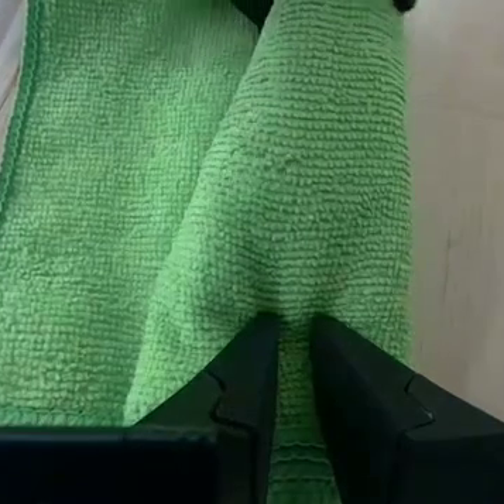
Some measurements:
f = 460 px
**Question:** Say whether the towel at x=74, y=240 is less than 0.05 metres from the pincer tips.
**Answer:** No

